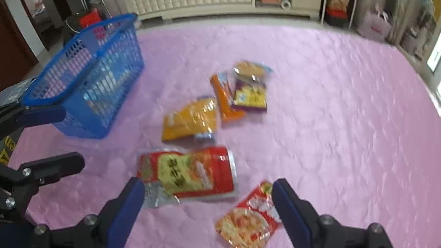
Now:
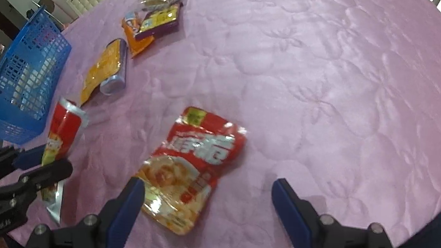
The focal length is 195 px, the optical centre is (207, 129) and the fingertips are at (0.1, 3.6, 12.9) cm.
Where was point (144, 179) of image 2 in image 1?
[229, 220]
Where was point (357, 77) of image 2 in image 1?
[363, 187]
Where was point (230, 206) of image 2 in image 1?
[278, 247]
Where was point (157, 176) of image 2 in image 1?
[238, 220]
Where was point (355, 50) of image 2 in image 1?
[368, 167]
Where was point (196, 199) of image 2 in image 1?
[260, 239]
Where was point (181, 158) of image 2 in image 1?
[258, 214]
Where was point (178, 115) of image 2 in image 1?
[257, 183]
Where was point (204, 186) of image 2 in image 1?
[266, 232]
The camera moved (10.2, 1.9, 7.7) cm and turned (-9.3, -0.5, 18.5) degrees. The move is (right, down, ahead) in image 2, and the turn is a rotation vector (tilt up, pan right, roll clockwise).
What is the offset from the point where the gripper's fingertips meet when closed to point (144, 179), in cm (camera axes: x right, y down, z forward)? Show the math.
In image 1: (229, 220)
Lens distortion: too large to triangulate
Depth by eye ≈ 13.6 cm
Right of the camera ≈ -4.6 cm
Down from the camera ≈ 3.7 cm
From the fingertips = (right, down, depth) - fingertips = (-4.6, 3.7, 13.6) - (0.1, 3.6, 12.9) = (-4.7, 0.1, 0.7) cm
Between the fingers? maybe
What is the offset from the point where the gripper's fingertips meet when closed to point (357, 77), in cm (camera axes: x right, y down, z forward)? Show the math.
In image 1: (363, 187)
Lens distortion: too large to triangulate
Depth by eye ≈ 12.5 cm
Right of the camera ≈ 12.7 cm
Down from the camera ≈ -4.4 cm
From the fingertips = (right, down, depth) - fingertips = (12.7, -4.4, 12.5) - (0.1, 3.6, 12.9) = (12.6, -8.0, -0.4) cm
Between the fingers? no
